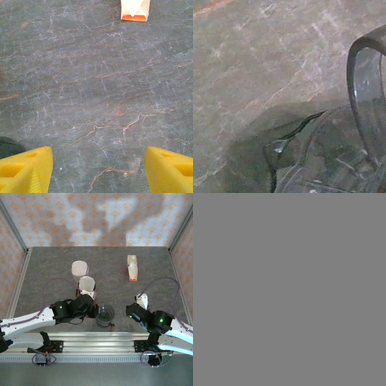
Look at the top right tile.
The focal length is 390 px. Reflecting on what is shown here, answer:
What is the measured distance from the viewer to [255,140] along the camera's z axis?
250mm

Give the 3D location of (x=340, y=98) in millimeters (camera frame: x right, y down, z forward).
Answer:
(36, 1, 271)

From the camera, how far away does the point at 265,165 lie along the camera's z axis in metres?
0.250

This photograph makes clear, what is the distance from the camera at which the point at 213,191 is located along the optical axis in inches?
9.46

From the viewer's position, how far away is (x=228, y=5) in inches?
10.01

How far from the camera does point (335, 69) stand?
0.890 ft

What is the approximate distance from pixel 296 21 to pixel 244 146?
0.089m

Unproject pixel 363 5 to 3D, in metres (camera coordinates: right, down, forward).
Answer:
(0.055, -0.068, 0.284)

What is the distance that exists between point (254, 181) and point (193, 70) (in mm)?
76

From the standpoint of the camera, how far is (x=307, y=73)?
0.265m

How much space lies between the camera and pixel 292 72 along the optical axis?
0.859ft

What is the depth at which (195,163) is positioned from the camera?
23.9 cm

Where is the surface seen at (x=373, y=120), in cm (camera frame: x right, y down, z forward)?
(3.3, 0.9, 14.9)

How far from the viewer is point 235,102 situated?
249 millimetres
